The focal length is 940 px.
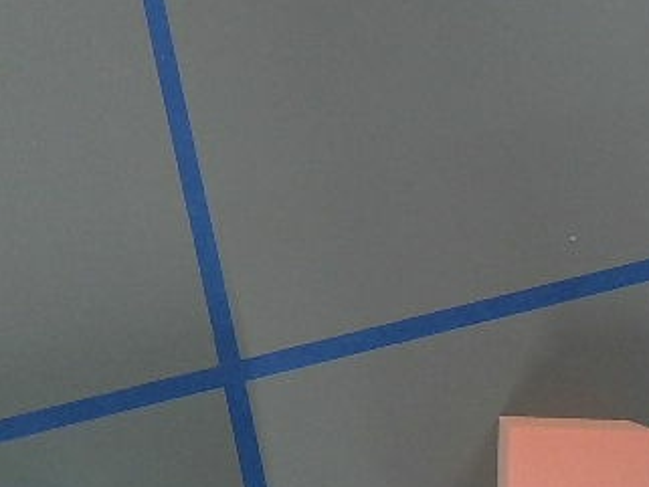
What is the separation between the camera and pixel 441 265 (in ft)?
1.431

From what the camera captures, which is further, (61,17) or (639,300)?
(61,17)

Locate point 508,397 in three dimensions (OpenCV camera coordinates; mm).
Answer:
(84, 70, 426)

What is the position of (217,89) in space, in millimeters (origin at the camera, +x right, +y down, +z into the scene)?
(-51, -74, 457)

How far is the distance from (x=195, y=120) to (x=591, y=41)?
19.4 centimetres

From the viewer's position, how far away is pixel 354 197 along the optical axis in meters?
0.444

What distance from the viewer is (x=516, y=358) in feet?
1.403

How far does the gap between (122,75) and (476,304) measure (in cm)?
20.3

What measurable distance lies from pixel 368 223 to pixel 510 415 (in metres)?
0.110

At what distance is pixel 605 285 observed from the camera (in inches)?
16.80

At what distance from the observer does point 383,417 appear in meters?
0.432

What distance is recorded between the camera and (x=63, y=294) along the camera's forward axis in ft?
1.491

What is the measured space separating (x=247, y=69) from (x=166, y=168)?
6.1 centimetres

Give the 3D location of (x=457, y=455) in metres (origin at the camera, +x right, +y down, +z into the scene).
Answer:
(0.061, 0.096, 0.426)

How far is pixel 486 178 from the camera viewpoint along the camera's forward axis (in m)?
0.438

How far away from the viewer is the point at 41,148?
0.464 meters

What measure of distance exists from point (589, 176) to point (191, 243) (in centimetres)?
19.0

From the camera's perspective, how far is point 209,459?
43.8 centimetres

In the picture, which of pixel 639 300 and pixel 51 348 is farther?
pixel 51 348

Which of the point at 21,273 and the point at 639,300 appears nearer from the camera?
the point at 639,300

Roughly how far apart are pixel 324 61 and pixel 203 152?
0.238 feet
